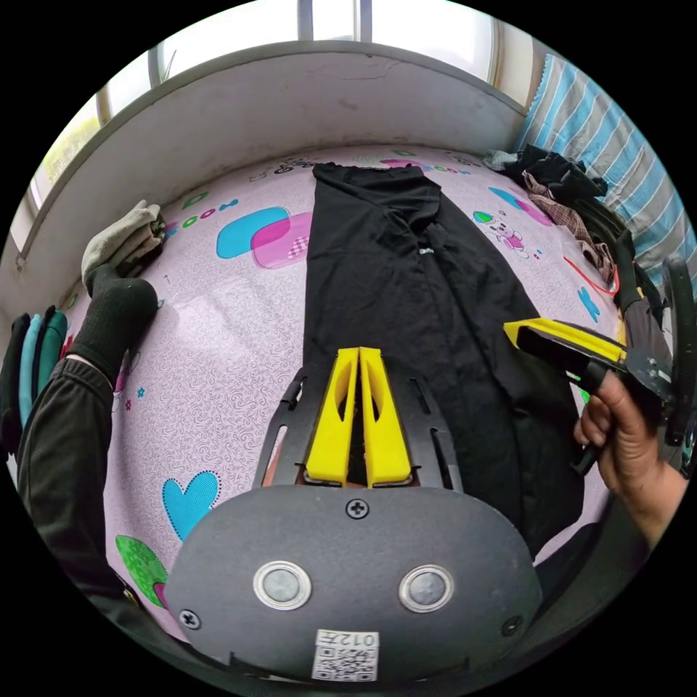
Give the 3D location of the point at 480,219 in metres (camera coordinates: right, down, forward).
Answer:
(0.268, -0.275, 0.313)

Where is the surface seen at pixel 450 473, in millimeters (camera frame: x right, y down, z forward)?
(35, 42, 59)

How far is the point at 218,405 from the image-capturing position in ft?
0.591

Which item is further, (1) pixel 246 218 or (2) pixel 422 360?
(1) pixel 246 218

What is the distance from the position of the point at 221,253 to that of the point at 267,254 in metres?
0.094

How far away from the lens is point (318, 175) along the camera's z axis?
0.345 meters

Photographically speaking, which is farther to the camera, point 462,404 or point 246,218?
point 246,218

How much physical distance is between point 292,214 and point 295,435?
373 mm

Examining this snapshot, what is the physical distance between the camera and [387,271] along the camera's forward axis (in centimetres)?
23.7

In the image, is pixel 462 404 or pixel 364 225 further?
pixel 364 225

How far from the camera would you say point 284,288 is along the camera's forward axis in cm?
23.5

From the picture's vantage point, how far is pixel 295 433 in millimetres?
73

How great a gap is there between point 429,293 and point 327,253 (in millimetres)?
140

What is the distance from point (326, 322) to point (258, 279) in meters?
0.122

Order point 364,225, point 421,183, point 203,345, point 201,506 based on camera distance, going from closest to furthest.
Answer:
point 201,506, point 203,345, point 364,225, point 421,183

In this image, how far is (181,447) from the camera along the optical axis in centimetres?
16.0

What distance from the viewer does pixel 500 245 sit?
0.281m

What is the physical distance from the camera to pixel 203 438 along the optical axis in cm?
16.6

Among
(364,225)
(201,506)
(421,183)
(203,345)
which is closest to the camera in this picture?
(201,506)

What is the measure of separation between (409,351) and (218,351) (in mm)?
208

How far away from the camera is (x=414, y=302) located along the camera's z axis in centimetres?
21.8

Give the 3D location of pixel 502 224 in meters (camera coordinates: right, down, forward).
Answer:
(0.334, -0.282, 0.315)

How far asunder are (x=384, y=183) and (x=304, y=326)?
355 mm
